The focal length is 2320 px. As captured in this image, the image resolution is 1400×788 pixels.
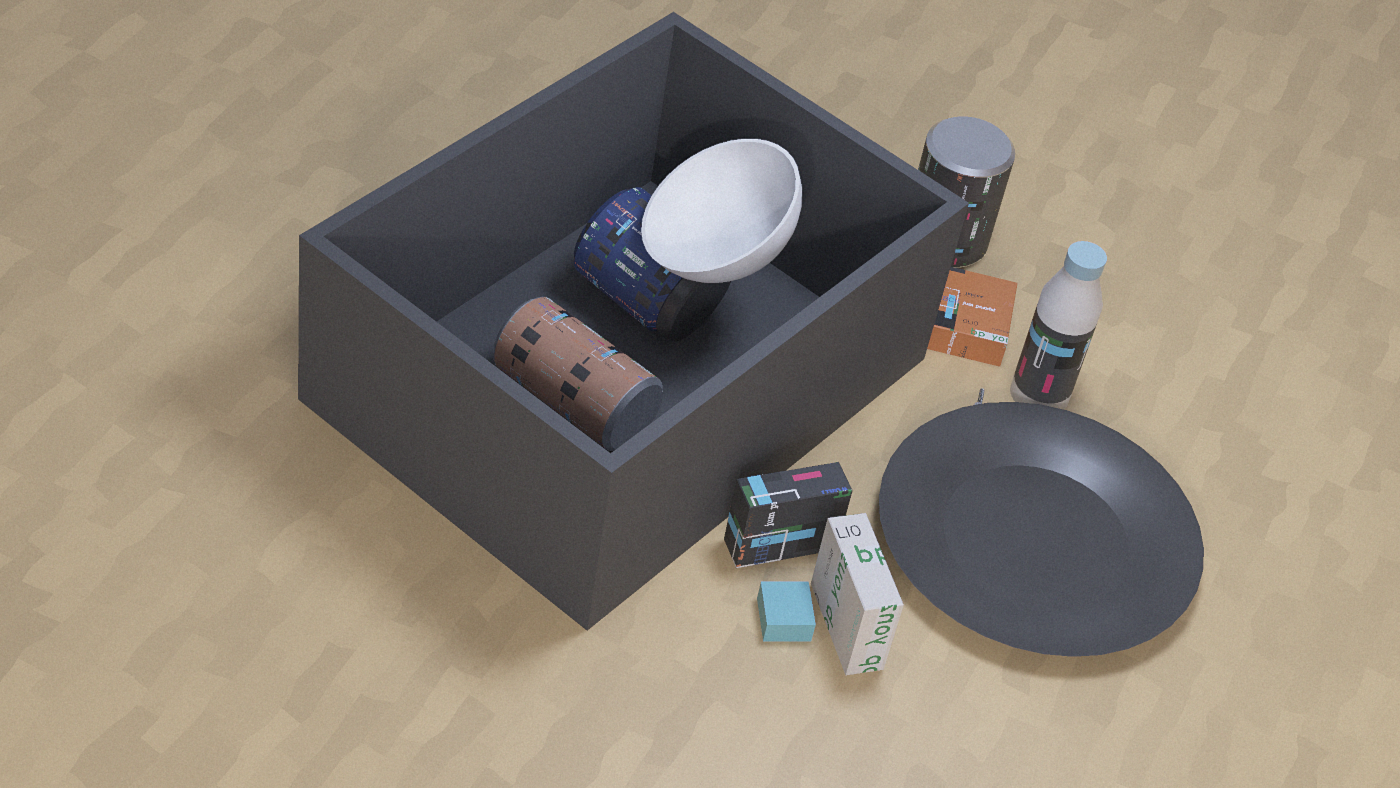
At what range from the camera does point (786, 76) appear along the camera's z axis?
2096 millimetres

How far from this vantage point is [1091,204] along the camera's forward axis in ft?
6.657

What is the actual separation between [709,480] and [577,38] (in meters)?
0.594

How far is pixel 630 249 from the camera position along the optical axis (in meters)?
1.795

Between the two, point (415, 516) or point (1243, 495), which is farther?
point (1243, 495)

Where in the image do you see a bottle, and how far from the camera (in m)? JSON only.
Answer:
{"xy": [1061, 329], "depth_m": 1.774}

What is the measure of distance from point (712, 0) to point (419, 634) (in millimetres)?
790

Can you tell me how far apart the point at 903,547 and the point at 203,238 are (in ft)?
2.020

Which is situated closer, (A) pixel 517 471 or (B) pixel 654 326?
(A) pixel 517 471

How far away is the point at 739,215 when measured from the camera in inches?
70.87

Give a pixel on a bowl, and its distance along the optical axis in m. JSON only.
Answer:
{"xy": [724, 211], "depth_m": 1.806}

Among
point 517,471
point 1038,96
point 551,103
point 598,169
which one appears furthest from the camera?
point 1038,96

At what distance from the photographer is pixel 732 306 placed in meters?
1.878

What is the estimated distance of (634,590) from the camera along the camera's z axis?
1.664 metres

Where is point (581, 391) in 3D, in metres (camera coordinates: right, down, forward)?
(-0.088, -0.002, 1.719)

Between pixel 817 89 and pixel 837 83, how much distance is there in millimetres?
22

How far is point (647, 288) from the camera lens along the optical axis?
70.50 inches

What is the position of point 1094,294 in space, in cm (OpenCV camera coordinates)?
(30.0, -7.6, 176.0)

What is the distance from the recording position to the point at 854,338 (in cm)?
172.1
